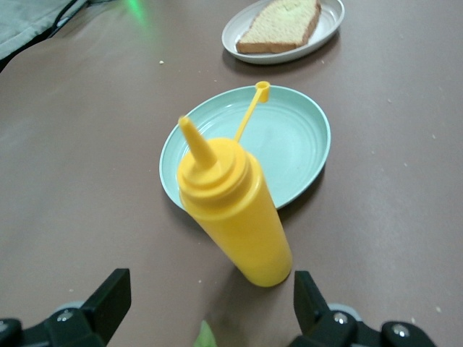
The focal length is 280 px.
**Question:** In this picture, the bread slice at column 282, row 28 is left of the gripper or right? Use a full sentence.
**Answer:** The side of the gripper that the bread slice at column 282, row 28 is on is the right.

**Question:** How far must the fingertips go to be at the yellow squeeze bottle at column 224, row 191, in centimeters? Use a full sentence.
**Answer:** Measured at the fingertips, my distance to the yellow squeeze bottle at column 224, row 191 is 6.2 cm.

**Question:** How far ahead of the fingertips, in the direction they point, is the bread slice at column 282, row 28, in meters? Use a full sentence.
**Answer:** To be level with the bread slice at column 282, row 28, the gripper must still advance 0.313 m.

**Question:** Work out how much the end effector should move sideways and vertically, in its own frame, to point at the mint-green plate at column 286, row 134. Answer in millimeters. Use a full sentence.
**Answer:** The sideways and vertical offset from the gripper's axis to the mint-green plate at column 286, row 134 is 76 mm right and 88 mm up.

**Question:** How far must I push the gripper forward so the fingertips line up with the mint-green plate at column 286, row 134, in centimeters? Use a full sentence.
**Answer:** The approach depth from the fingertips to the mint-green plate at column 286, row 134 is about 18.1 cm.

